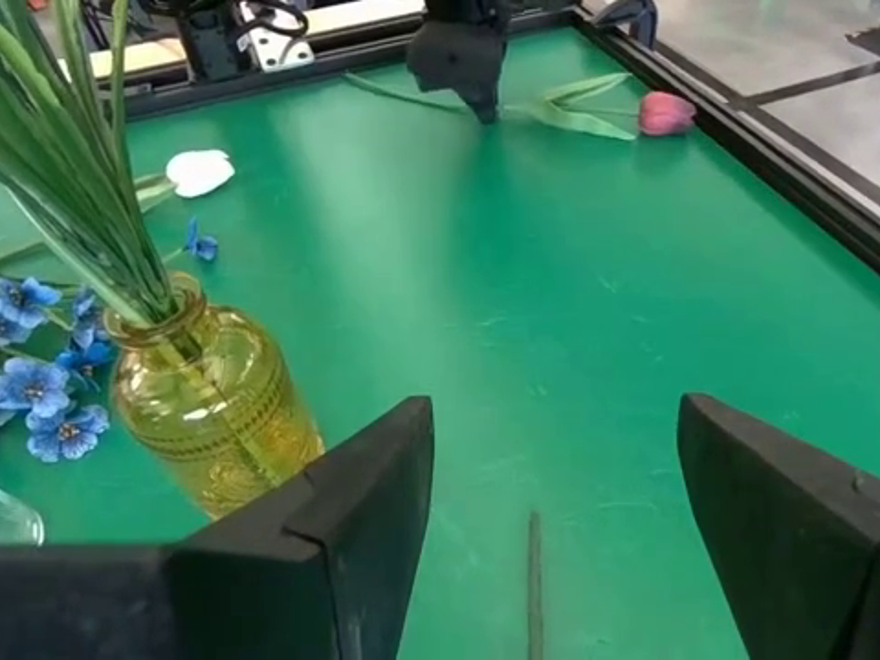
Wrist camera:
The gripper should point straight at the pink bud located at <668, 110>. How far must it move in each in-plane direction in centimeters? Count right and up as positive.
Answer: (13.3, 5.2)
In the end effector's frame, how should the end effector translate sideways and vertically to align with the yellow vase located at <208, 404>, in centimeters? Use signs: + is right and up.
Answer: (-11.6, -4.8)
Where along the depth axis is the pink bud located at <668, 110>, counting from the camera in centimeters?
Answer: 48.0
